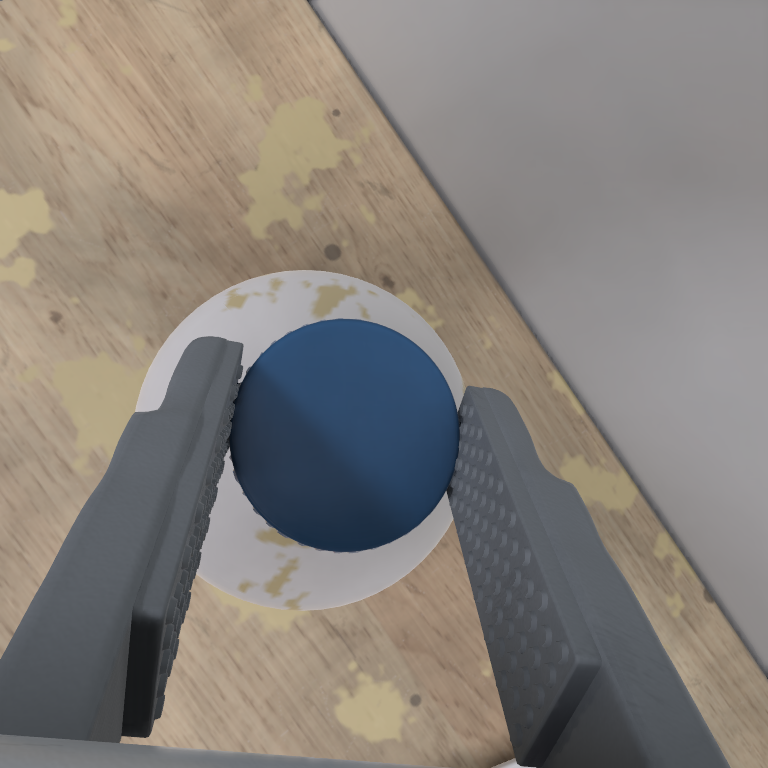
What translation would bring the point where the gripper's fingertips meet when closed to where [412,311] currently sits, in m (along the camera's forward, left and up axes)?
(0.063, -0.018, 0.024)

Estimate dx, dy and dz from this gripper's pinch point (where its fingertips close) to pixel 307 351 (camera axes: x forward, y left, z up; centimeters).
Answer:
(-1.8, 0.7, 0.7)

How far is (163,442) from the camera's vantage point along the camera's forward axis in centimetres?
9.1

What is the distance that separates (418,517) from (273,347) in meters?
0.045

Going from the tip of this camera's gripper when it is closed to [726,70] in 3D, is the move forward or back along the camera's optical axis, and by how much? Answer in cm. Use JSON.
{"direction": "forward", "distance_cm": 7.6}

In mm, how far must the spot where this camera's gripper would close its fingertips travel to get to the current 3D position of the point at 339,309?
45

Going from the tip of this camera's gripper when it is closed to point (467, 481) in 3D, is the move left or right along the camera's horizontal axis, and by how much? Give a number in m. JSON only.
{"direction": "right", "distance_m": 0.025}

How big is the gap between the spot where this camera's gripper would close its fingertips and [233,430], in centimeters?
3.2

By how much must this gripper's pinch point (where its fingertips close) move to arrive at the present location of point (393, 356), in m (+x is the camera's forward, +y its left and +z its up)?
(-0.014, -0.011, 0.006)

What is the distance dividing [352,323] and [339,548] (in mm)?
46

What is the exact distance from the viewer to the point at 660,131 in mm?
260

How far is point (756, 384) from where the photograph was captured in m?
0.297

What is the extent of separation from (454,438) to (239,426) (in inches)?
1.74

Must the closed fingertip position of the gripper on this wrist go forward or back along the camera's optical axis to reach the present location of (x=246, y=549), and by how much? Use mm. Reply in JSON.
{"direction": "forward", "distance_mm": 28}

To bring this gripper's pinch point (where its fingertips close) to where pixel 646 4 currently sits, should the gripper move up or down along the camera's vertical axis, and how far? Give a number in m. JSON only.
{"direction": "up", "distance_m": 0.140}

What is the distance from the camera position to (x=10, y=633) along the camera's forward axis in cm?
35.6

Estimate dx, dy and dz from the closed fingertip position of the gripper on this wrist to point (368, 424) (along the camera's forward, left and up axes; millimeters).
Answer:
(-17, -5, -8)

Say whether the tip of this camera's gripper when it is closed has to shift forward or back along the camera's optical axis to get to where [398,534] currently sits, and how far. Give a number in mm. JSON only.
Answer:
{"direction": "back", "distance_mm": 18}

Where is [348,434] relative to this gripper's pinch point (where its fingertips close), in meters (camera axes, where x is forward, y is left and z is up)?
(-0.018, -0.001, -0.010)

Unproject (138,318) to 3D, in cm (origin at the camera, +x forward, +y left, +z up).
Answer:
(38.9, 15.2, 4.0)
